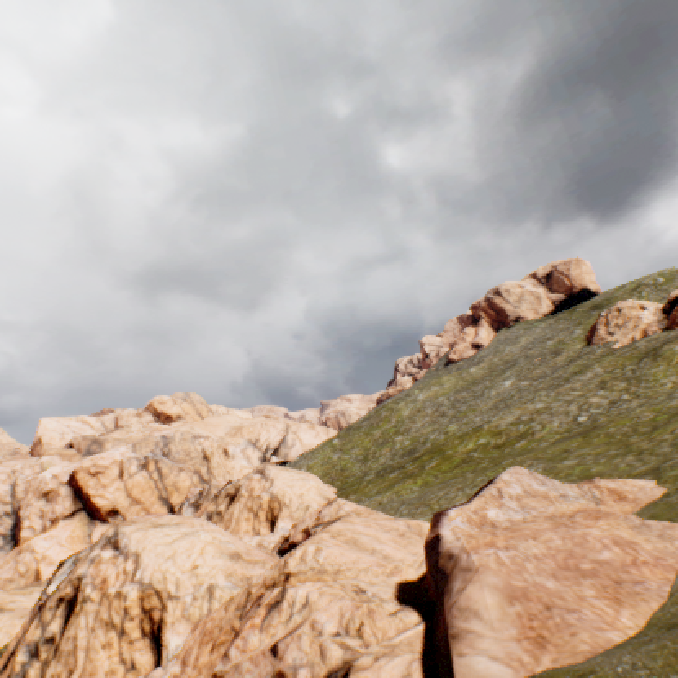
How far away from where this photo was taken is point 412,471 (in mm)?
53207

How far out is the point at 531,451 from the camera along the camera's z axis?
40.2 metres

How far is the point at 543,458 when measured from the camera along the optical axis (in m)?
34.6

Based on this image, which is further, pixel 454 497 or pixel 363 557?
pixel 454 497

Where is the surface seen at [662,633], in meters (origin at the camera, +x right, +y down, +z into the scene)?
(4.65, 4.25, 8.25)

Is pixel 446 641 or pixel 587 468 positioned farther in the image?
pixel 587 468

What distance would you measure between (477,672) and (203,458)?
74.6 metres

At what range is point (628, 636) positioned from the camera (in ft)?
29.9

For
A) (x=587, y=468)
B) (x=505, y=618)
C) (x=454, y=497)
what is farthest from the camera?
(x=454, y=497)

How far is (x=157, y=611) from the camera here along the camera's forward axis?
20.2 meters

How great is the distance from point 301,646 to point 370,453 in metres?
67.4

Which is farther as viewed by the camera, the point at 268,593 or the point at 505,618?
the point at 268,593

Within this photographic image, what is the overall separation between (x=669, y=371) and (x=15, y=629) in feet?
182

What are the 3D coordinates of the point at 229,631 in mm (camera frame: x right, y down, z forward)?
(-3543, 9222, 16954)

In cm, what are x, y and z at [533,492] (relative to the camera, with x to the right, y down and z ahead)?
(637, 507, 1825)

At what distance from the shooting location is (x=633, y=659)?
705cm

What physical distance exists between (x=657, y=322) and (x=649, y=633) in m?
75.8

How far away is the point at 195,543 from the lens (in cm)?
2310

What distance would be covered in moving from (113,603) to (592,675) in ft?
62.5

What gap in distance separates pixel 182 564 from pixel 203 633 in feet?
13.8

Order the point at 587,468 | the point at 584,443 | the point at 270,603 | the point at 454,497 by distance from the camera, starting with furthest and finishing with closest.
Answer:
the point at 584,443 → the point at 454,497 → the point at 587,468 → the point at 270,603

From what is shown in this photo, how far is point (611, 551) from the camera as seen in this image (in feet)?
41.3

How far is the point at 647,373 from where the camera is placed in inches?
2130
